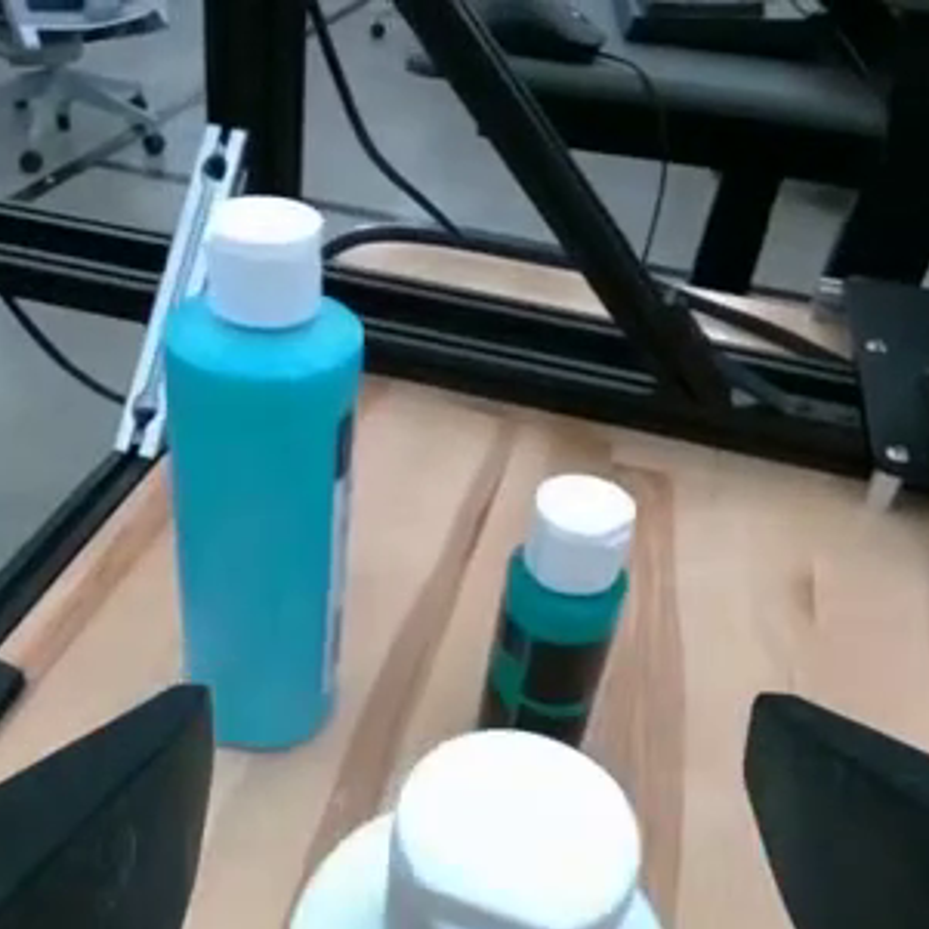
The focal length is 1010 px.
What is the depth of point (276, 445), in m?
0.246
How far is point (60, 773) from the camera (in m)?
0.083
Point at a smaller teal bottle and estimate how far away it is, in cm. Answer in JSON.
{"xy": [569, 560], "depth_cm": 26.5}
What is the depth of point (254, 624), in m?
0.287
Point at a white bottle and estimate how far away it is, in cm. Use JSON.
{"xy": [501, 834], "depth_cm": 10.6}
